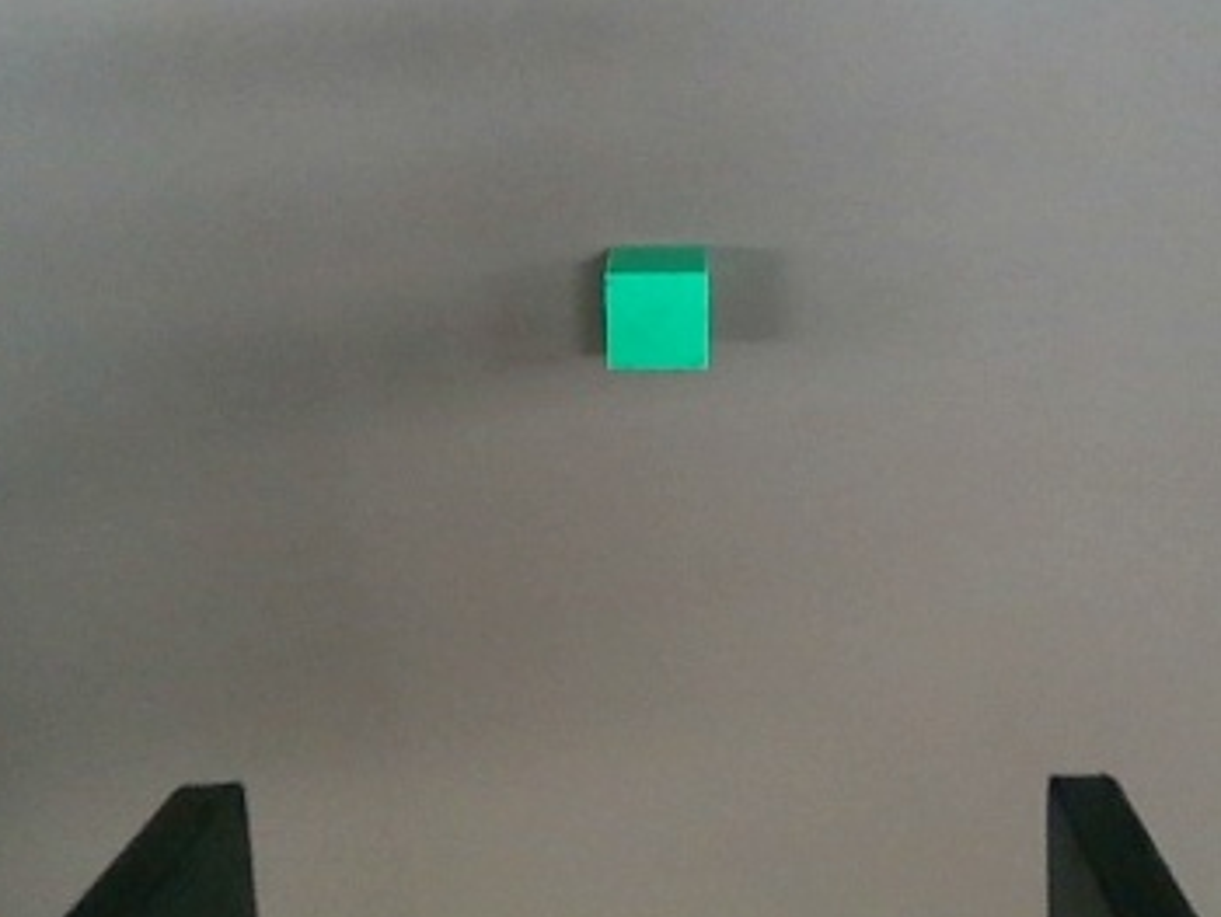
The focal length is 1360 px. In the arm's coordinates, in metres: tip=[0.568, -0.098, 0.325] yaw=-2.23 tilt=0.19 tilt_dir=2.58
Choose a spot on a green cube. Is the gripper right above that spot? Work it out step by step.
Green cube: pixel (657, 284)
Going straight down, the gripper lands at: (682, 196)
Offset right in the image ≈ -0.009 m
Offset up in the image ≈ -0.023 m
Image right, in the arm's axes = (cos(yaw), sin(yaw)) = (cos(-2.23), sin(-2.23)) = (-0.612, -0.790)
Image up, in the arm's axes = (-sin(yaw), cos(yaw)) = (0.790, -0.612)
Move = offset right × image right + offset up × image up = -0.009 × (-0.612, -0.790) + (-0.023) × (0.790, -0.612) = (-0.013, 0.021) m
Goal = tip + move = (0.568, -0.098) + (-0.013, 0.021) = (0.555, -0.077) m
Distance to move = √((-0.013)² + 0.021²) = 0.025 m
Lined up (within 0.02 m)? 0.025 ≥ 0.02, so no
